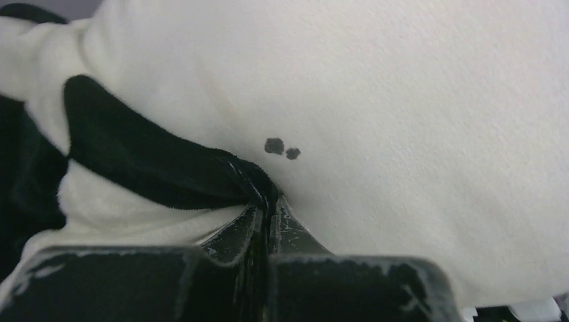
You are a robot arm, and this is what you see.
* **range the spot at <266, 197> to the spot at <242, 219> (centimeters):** 2.4
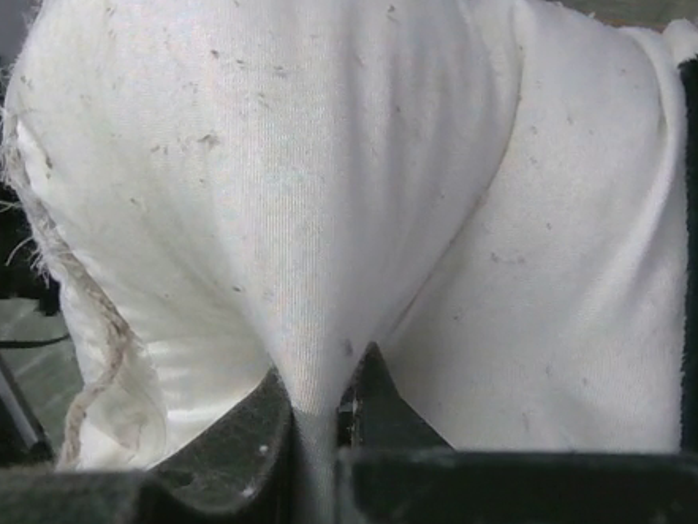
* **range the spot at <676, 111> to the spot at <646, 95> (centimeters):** 0.8
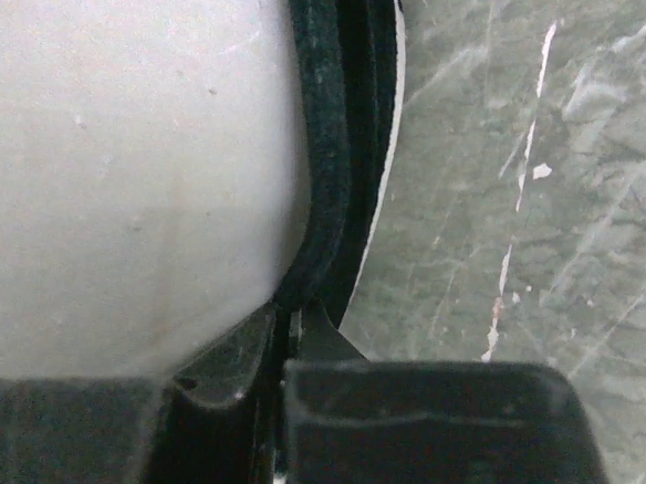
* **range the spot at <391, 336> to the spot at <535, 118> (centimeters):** 16.2
